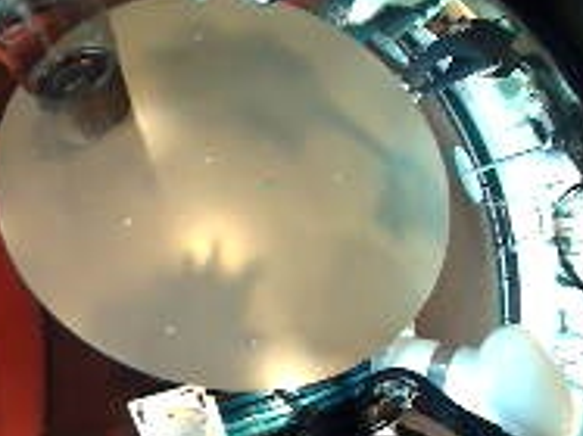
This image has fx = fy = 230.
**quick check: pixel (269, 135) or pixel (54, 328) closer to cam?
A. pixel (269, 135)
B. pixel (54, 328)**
A. pixel (269, 135)

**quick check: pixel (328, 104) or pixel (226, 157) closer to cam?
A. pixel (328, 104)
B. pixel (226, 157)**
B. pixel (226, 157)

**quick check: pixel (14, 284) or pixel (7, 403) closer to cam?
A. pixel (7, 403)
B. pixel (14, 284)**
A. pixel (7, 403)

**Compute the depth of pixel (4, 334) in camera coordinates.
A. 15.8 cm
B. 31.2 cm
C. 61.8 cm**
B. 31.2 cm

